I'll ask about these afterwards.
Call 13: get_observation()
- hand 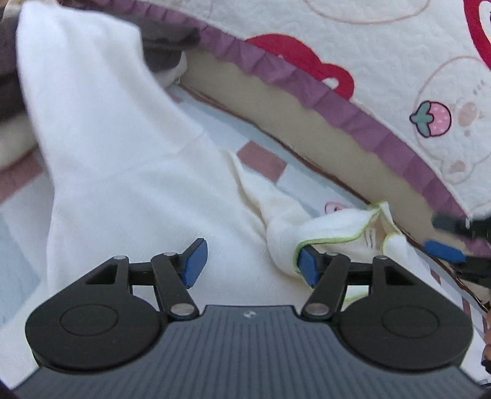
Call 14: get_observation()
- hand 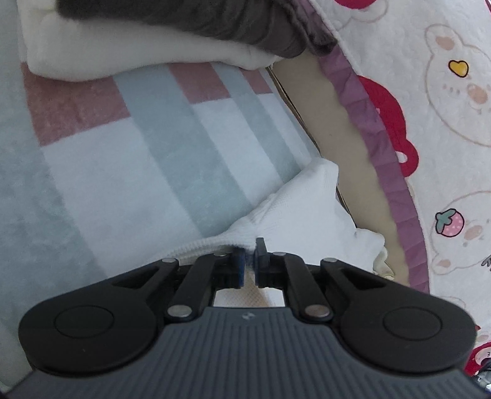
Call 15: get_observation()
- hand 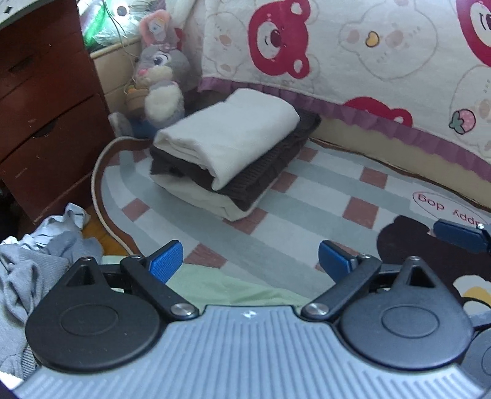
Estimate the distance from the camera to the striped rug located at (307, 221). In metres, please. 0.439 m
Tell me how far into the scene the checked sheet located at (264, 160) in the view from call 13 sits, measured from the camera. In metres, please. 0.390 m
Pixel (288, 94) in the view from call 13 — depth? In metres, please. 0.344 m
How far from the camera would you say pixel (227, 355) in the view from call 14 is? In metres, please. 0.048 m
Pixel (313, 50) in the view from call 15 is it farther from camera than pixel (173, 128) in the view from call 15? yes
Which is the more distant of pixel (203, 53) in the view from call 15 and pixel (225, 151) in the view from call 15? pixel (203, 53) in the view from call 15
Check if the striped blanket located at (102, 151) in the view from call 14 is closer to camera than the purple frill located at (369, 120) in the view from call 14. yes
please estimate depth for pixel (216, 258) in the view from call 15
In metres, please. 0.399 m
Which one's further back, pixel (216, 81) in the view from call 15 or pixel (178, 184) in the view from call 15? pixel (216, 81) in the view from call 15
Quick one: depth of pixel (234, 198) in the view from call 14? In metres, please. 0.200 m
